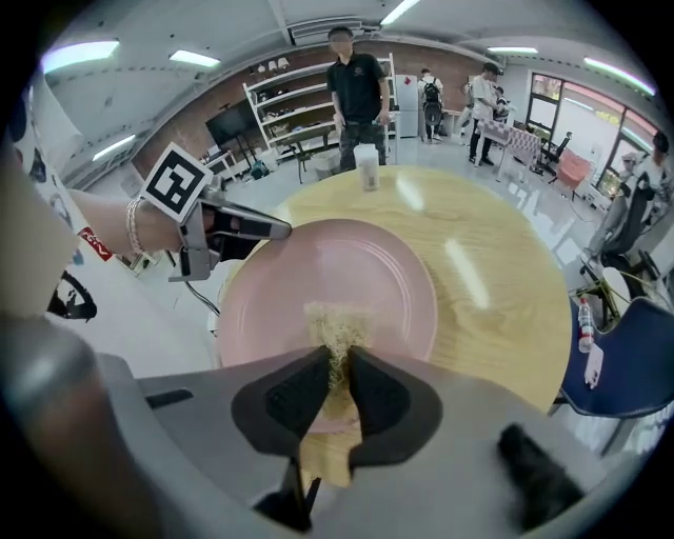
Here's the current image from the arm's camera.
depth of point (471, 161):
1.985 m
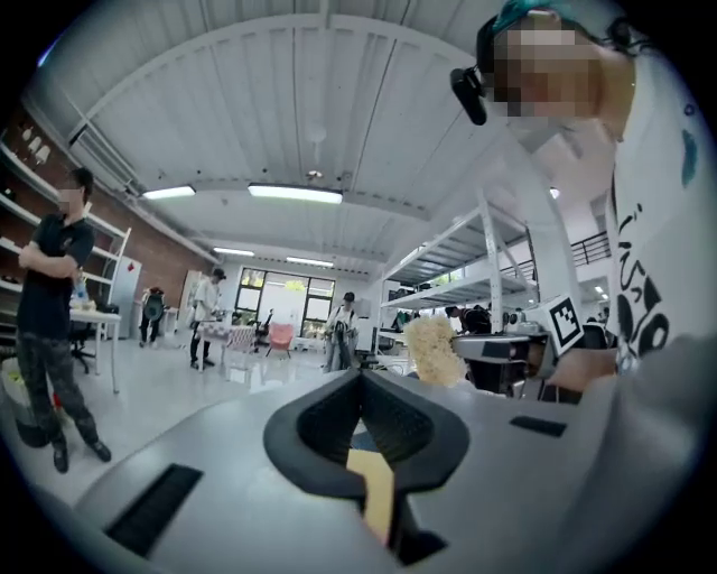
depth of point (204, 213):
2.779 m
